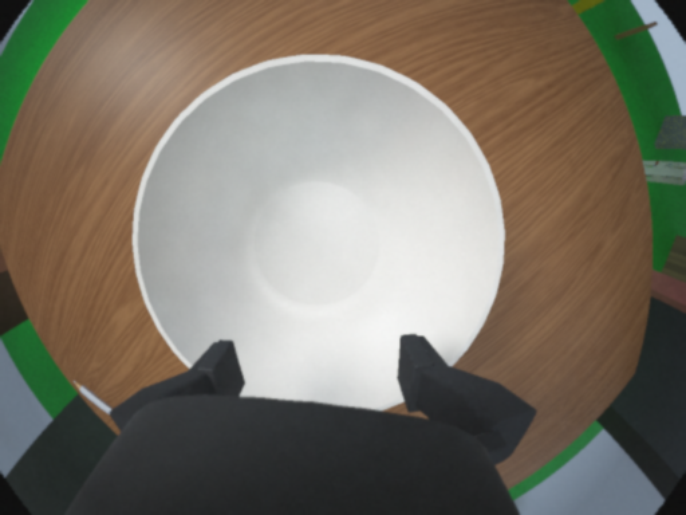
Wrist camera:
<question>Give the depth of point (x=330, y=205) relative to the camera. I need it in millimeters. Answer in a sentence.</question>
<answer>The z-distance from the camera to point (x=330, y=205) is 124 mm.</answer>
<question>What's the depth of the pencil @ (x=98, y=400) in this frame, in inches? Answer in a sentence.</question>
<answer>The distance between the lens and the pencil @ (x=98, y=400) is 6.2 in.</answer>
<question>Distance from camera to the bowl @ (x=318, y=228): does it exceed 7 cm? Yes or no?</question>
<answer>yes</answer>
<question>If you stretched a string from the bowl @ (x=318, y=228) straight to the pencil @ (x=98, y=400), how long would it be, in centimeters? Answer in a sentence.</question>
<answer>The distance separating the bowl @ (x=318, y=228) and the pencil @ (x=98, y=400) is roughly 33.1 cm.</answer>
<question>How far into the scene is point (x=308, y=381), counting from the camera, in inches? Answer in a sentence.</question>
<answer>The camera sees point (x=308, y=381) at a depth of 4.7 in.</answer>
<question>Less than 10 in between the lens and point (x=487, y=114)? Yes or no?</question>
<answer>yes</answer>
